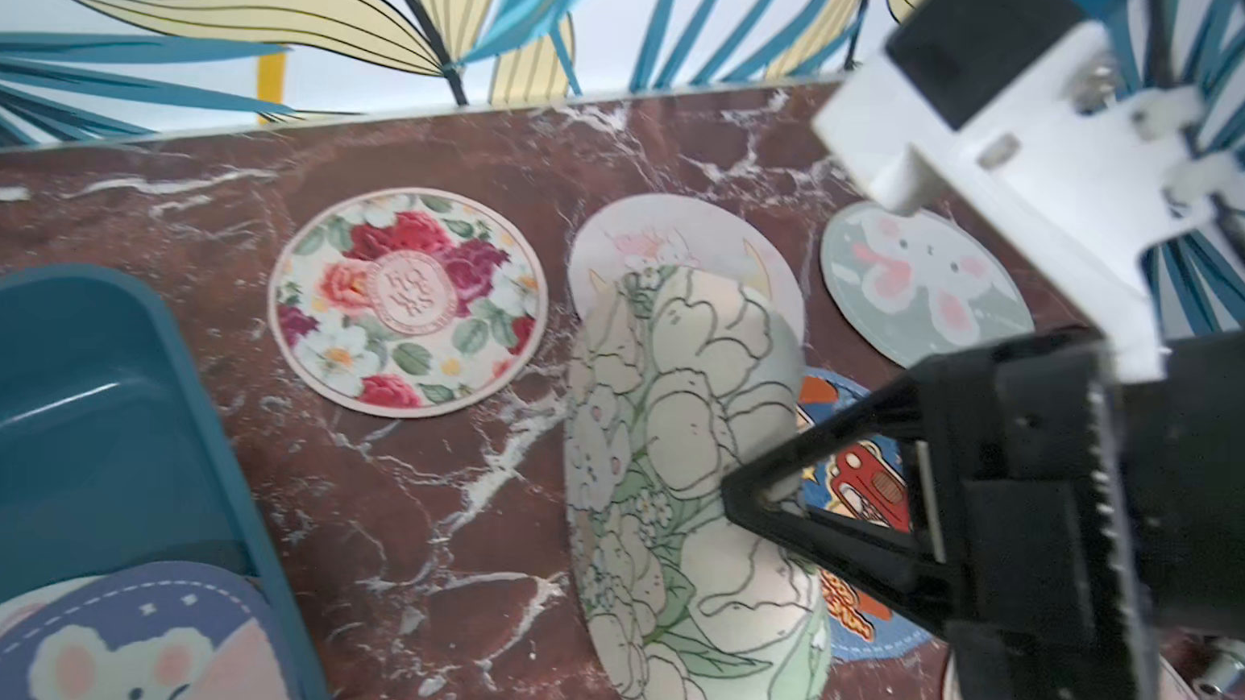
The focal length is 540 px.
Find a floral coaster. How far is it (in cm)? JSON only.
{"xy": [407, 283], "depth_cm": 36.7}
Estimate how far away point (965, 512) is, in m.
0.103
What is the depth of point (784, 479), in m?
0.176
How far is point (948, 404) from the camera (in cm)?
10.3
